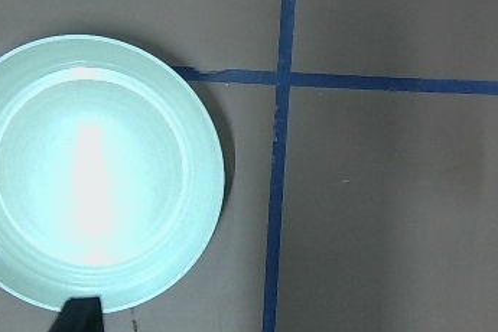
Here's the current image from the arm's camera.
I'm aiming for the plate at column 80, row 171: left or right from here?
left
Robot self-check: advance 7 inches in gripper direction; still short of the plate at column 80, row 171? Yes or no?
yes
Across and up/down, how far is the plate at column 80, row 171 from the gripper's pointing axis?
left 5.8 inches, down 1.8 inches
